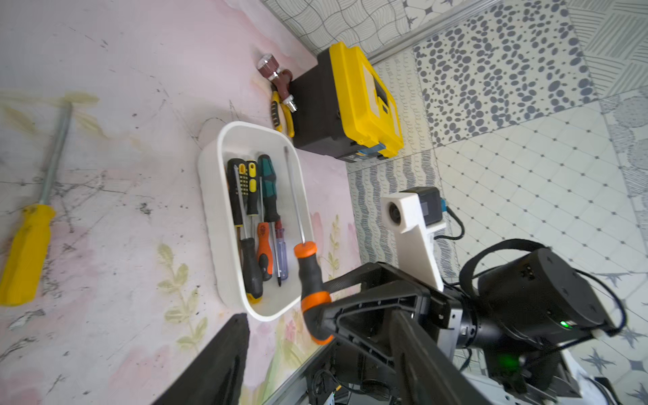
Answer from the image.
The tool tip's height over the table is 23cm.
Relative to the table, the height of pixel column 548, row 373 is 33cm.
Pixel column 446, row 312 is 27cm above the table.
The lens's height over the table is 29cm.
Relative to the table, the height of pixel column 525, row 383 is 31cm.
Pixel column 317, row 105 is 8cm above the table.
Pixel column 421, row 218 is 26cm above the table.
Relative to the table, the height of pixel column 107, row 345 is 0cm.
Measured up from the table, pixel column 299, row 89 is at 5cm.
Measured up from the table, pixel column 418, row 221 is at 26cm.
